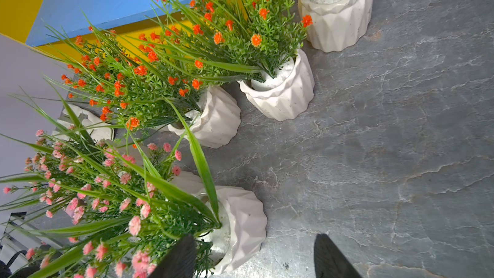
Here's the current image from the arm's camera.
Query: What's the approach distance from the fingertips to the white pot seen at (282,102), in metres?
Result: 0.176 metres
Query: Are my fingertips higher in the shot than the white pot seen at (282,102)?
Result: no
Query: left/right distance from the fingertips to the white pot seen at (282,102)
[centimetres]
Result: 3.5 centimetres right
